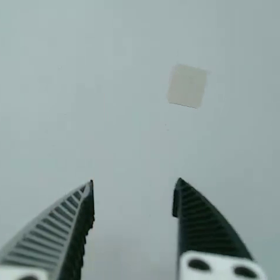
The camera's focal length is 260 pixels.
Q: How broad is the small beige square at [186, 86] (cm)? Leave out the unit.
A: 6.0
